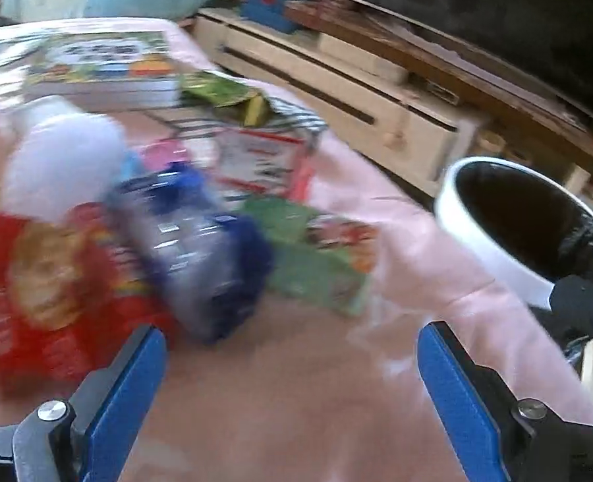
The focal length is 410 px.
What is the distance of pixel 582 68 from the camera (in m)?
0.901

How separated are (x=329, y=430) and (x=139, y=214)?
5.23 inches

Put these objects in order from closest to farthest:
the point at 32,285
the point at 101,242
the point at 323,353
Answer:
1. the point at 32,285
2. the point at 101,242
3. the point at 323,353

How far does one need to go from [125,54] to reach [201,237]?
1.043 ft

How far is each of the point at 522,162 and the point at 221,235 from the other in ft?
3.778

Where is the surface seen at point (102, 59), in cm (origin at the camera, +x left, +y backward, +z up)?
(20.5, -36.3, 19.0)

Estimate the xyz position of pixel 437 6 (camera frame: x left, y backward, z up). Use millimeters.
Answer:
(-467, -1120, 761)

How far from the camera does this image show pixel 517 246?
424 millimetres

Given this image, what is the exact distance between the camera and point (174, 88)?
1.229 ft

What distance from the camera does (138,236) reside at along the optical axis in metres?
0.181

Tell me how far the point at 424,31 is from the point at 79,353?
136.7 cm

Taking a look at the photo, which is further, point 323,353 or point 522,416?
point 323,353

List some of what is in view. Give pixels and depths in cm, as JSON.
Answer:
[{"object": "tabletop", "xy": [286, 461], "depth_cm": 15.1}]

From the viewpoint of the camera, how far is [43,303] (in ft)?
0.492

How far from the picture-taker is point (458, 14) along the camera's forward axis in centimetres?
108.6

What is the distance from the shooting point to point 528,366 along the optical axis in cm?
21.3

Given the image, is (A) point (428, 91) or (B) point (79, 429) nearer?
(B) point (79, 429)

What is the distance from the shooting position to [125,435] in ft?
0.267
